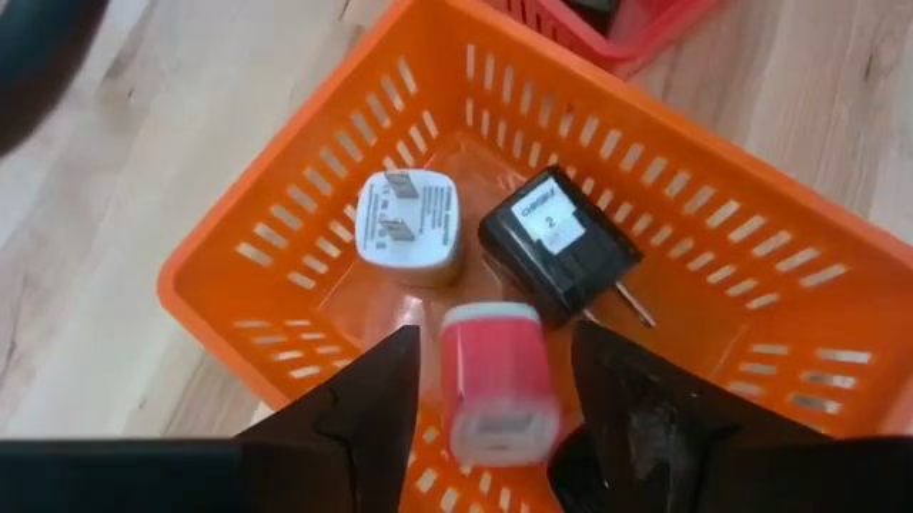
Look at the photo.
Out of the black plug block at column 557, row 250 and the pink-red block at column 492, row 378, the one positioned closer to the gripper's fingertips is the pink-red block.
Of the white plug block at column 407, row 221 and the orange basket at column 286, row 214, the object located farther from the end-effector's fingertips is the orange basket.
